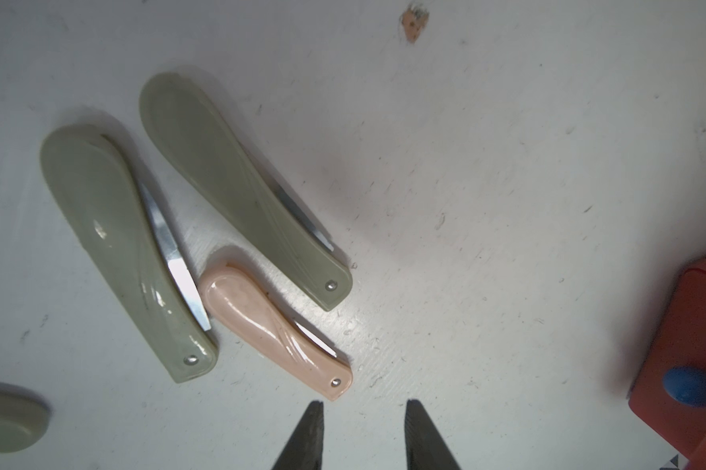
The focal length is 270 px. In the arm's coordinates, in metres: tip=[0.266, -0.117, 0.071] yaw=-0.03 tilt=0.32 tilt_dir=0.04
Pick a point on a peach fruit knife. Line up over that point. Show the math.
Peach fruit knife: at (277, 330)
Where the gripper would land: (312, 309)
Offset right in the picture ≈ -0.019 m
Offset up in the picture ≈ -0.003 m
Picture right, in the arm's axes = (cos(yaw), sin(yaw)) = (cos(-0.03), sin(-0.03)) = (1.000, -0.030)
Picture up, in the arm's axes = (-sin(yaw), cos(yaw)) = (0.030, 1.000)
Move = offset right × picture right + offset up × picture up = -0.019 × (1.000, -0.030) + (-0.003) × (0.030, 1.000) = (-0.019, -0.002) m
Target = tip + move = (0.266, -0.117) + (-0.019, -0.002) = (0.247, -0.119) m
Distance to move = √((-0.019)² + (-0.002)²) = 0.019 m
Already lined up (within 0.02 m)? 0.019 < 0.02, so yes
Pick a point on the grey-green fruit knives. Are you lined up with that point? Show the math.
Grey-green fruit knives: at (124, 256)
Where the gripper would land: (312, 309)
Offset right in the picture ≈ -0.069 m
Offset up in the picture ≈ 0.043 m
Picture right, in the arm's axes = (cos(yaw), sin(yaw)) = (cos(-0.03), sin(-0.03)) = (1.000, -0.030)
Picture up, in the arm's axes = (-sin(yaw), cos(yaw)) = (0.030, 1.000)
Move = offset right × picture right + offset up × picture up = -0.069 × (1.000, -0.030) + 0.043 × (0.030, 1.000) = (-0.068, 0.045) m
Target = tip + move = (0.266, -0.117) + (-0.068, 0.045) = (0.198, -0.072) m
Distance to move = √((-0.068)² + 0.045²) = 0.082 m
Lined up (within 0.02 m)? 0.082 ≥ 0.02, so no
